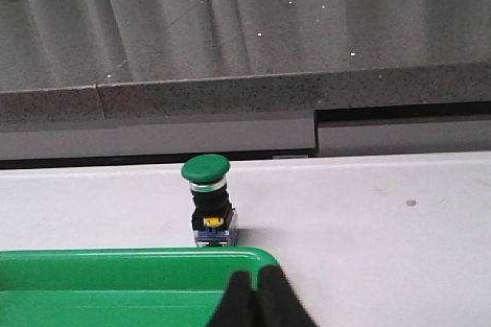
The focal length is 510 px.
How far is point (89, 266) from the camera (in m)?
0.399
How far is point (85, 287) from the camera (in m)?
0.402
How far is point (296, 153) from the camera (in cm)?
56.8
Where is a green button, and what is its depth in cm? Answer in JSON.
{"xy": [207, 168], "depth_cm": 39.6}
